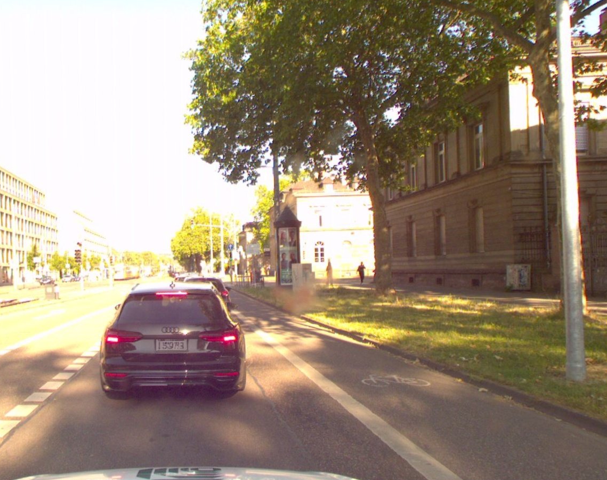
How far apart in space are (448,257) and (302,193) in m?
38.1

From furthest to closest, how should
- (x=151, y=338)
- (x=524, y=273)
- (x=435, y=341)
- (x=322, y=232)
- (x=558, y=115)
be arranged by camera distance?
(x=322, y=232), (x=524, y=273), (x=435, y=341), (x=558, y=115), (x=151, y=338)

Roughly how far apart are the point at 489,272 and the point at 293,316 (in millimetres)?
11431

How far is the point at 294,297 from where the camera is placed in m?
25.1

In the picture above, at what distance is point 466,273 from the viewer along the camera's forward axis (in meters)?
28.1

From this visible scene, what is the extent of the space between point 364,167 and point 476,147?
5.90 m

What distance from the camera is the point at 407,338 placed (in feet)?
35.5

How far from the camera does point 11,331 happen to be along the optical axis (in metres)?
12.3

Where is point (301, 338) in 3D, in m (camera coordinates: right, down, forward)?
(-0.16, 2.25, 12.19)

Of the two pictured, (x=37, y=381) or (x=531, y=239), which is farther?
(x=531, y=239)

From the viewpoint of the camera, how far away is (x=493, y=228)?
85.3ft

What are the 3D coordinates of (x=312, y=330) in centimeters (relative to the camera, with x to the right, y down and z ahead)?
(9, 236, 1403)

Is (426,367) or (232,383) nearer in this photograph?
(232,383)

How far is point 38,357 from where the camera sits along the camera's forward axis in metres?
8.58

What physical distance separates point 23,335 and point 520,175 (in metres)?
20.8

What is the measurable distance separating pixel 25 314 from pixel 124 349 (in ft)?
48.2

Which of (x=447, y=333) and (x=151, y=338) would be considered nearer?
(x=151, y=338)

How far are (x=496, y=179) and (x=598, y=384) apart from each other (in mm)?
20162

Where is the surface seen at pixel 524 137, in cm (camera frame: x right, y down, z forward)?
(864, -412, 2493)

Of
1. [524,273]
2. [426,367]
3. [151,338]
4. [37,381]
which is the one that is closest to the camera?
[151,338]

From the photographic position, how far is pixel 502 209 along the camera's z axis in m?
25.4

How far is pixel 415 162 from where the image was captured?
33.7 meters

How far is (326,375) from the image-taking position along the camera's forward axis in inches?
307
